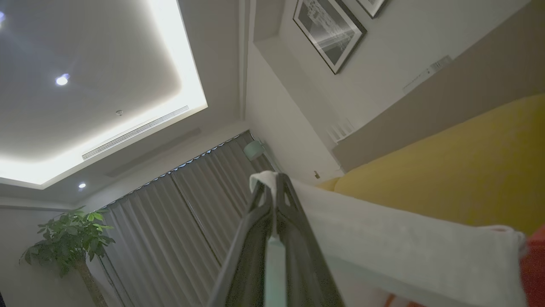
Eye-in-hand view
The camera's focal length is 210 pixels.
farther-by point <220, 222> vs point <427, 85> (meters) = 2.51
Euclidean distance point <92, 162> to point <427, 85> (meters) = 3.33
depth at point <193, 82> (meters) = 2.54
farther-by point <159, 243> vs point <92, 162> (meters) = 0.67
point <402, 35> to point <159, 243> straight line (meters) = 3.76
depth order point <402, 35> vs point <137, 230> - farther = point <137, 230>
